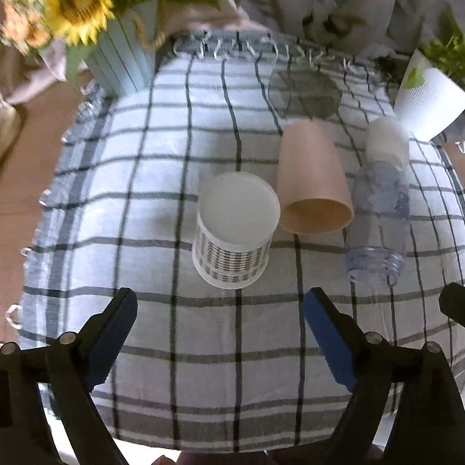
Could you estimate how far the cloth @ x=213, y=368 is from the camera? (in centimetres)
Approximately 18.5 cm
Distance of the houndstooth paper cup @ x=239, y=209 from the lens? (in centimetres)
Approximately 14.3 cm
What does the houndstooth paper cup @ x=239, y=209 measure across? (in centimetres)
Approximately 4.5 cm
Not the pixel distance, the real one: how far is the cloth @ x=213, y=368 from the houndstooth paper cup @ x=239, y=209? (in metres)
Approximately 0.145 m
